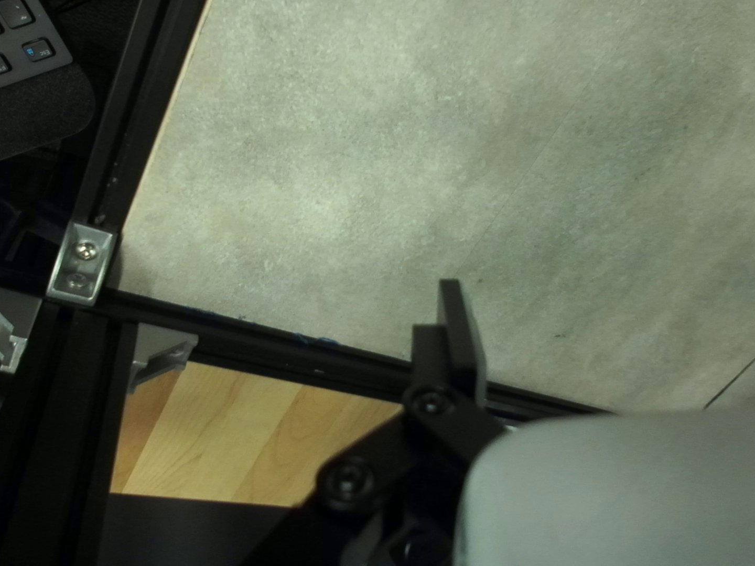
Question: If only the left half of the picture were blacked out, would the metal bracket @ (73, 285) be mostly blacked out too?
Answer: yes

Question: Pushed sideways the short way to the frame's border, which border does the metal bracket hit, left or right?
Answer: left

